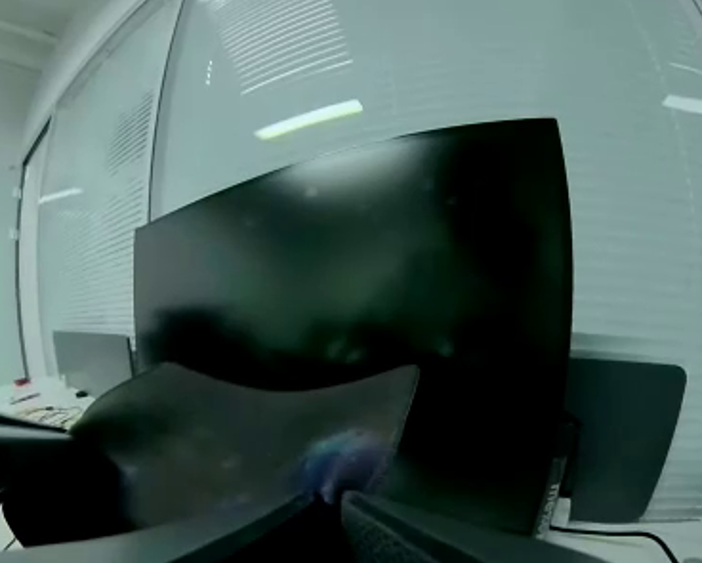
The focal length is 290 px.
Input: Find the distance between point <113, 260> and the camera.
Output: The depth is 74.6 cm.
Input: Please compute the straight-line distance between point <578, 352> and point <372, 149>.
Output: I get 35.0 cm.
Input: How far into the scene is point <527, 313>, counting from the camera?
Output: Its depth is about 19.4 cm.
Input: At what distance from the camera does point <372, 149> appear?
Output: Close to 26.3 cm.
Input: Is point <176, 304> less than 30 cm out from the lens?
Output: no
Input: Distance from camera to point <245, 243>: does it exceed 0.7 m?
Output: no
